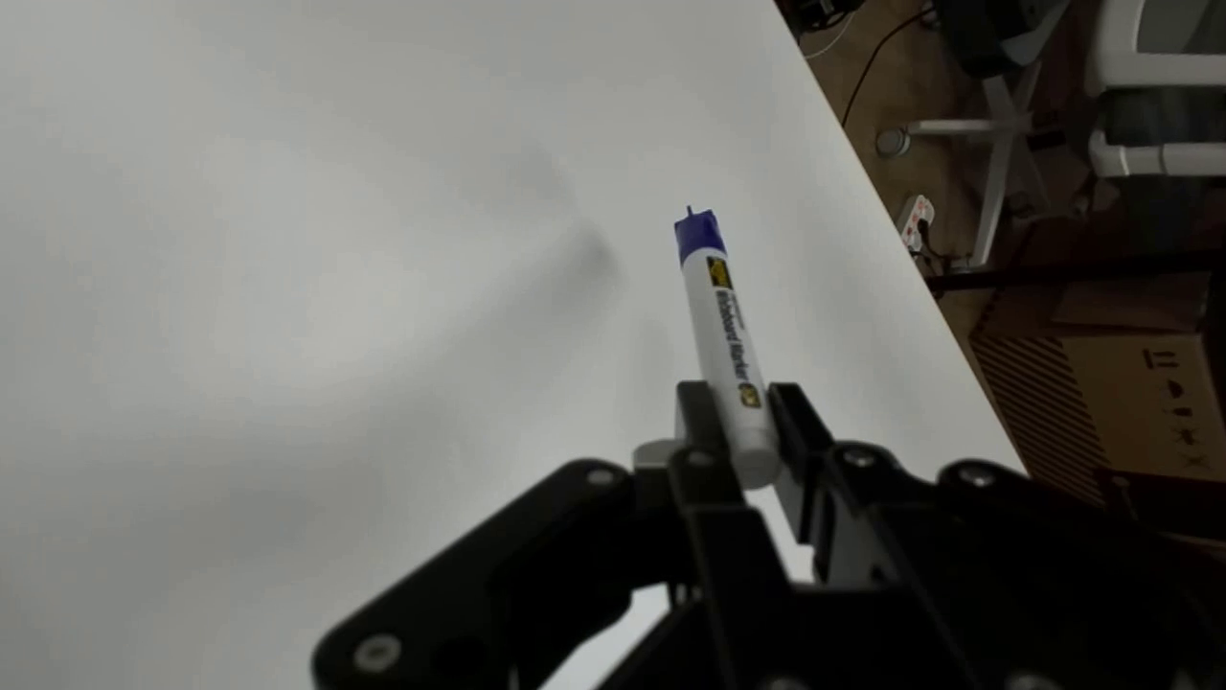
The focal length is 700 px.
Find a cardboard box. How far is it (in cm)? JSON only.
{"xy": [1116, 402], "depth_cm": 175.5}
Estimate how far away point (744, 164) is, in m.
0.34
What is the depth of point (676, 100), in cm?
31.8
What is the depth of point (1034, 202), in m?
1.95
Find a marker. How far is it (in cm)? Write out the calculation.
Pixel: (724, 327)
Endpoints: (698, 356), (751, 340)
Apparent size = √((751 − 698)² + (356 − 340)²) = 55 px
Real size ≈ 1.4 cm
Depth = focal length × real size ÷ apparent size = 700 × 1.4 ÷ 55 = 17.8 cm
